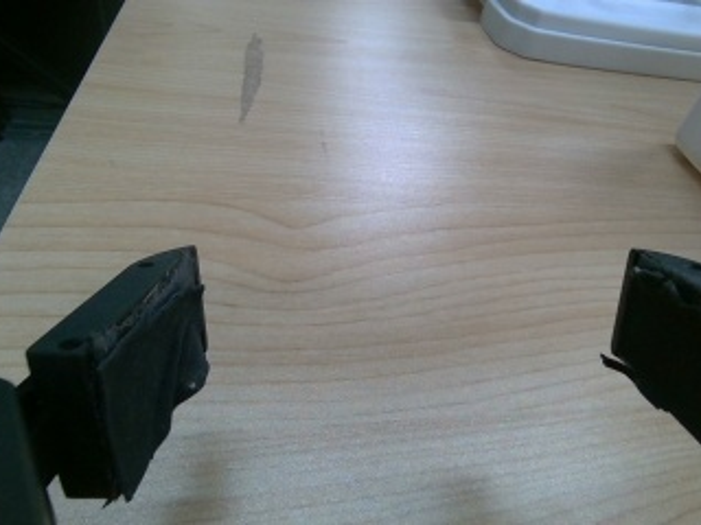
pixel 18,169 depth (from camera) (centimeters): 95.5
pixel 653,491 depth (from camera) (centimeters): 11.9
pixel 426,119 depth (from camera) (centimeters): 22.9
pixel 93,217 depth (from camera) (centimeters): 15.5
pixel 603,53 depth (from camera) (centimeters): 29.7
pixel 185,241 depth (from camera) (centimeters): 15.4
